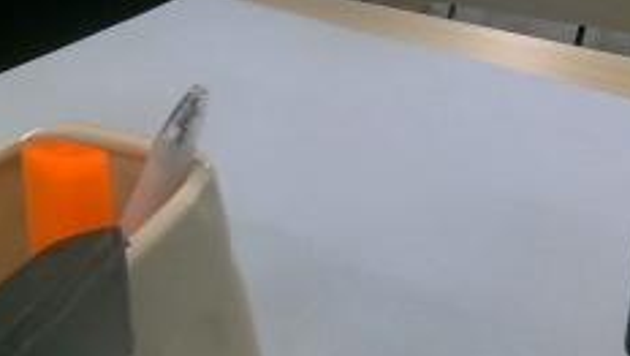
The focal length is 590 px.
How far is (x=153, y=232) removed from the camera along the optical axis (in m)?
0.14

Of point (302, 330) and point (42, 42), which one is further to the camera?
point (42, 42)

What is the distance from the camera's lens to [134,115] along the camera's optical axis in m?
0.43

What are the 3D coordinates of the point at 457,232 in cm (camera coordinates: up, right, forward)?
(-2.7, 7.1, 28.9)

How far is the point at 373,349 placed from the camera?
0.781 ft

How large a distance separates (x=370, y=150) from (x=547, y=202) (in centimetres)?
10.6

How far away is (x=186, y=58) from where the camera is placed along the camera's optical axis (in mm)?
499

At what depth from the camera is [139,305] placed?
14.4 centimetres

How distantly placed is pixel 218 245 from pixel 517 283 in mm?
150

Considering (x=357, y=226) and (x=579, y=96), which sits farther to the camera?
(x=579, y=96)

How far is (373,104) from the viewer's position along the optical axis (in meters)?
0.40

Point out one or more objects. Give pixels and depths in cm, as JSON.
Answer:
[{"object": "pen", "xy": [167, 161], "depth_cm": 15.9}, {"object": "cup", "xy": [161, 338], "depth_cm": 15.3}, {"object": "orange block", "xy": [66, 197], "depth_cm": 15.7}]

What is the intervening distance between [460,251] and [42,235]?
0.18 m

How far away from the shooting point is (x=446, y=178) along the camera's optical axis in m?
0.33

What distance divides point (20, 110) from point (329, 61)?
23.9cm

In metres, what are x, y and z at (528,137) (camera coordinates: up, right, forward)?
(0.024, 0.126, 0.347)

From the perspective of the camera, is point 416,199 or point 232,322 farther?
point 416,199

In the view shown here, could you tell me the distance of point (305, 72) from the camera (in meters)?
0.45
